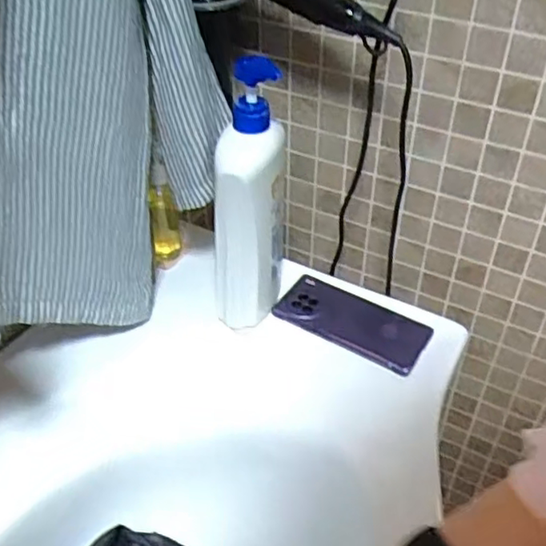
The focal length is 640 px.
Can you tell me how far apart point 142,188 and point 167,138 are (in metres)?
0.06

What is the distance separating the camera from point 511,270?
31.13 inches

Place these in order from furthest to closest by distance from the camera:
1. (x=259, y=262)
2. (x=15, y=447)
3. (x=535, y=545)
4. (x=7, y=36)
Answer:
(x=259, y=262)
(x=15, y=447)
(x=7, y=36)
(x=535, y=545)

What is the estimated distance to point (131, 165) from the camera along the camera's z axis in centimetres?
60.6

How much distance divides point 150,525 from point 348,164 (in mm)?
481

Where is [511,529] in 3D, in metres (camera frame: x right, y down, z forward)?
(0.129, 0.139, 0.343)

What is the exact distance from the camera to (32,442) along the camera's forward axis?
0.61 meters

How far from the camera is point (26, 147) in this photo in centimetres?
53.3

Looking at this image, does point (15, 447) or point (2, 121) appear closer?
point (2, 121)

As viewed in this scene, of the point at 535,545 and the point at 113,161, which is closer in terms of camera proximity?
the point at 535,545

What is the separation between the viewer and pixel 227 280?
685 millimetres

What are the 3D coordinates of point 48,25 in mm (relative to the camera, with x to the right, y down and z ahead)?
(-177, -195, 502)

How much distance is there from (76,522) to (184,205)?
32.5cm

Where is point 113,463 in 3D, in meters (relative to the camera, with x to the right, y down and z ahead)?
(-0.150, 0.178, 0.604)

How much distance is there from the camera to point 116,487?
0.61 m

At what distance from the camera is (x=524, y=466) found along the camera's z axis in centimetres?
37.0

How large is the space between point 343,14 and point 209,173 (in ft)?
0.68

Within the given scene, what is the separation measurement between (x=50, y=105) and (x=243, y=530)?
0.43 metres

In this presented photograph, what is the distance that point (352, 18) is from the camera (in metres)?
0.63

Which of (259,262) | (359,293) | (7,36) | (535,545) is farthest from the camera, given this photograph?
(359,293)

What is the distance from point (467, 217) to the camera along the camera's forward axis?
768 millimetres

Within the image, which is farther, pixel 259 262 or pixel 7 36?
pixel 259 262

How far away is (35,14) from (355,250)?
1.761ft
